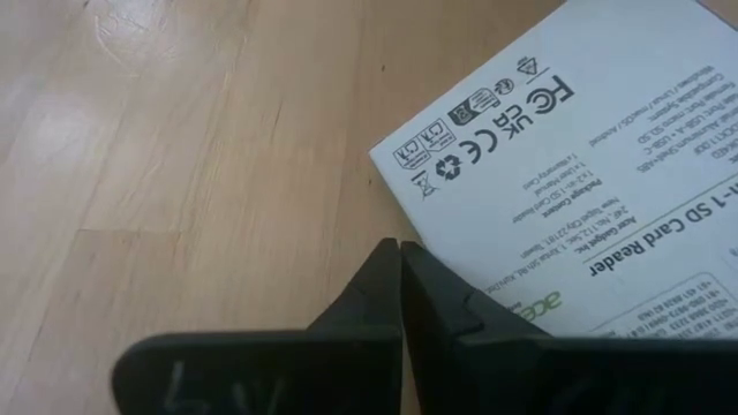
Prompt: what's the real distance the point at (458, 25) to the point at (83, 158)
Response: About 14.8 cm, straight-line.

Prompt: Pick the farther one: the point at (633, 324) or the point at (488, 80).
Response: The point at (488, 80) sits farther back.

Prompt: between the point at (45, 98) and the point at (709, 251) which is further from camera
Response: The point at (45, 98) is deeper.

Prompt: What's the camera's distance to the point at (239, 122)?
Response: Depth: 13.5 cm.

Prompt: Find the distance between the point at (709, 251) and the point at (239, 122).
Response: They're about 13.4 cm apart.

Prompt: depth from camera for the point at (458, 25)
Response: Roughly 13.8 cm from the viewpoint.

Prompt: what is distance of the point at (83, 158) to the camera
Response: I'd estimate 14.0 cm.

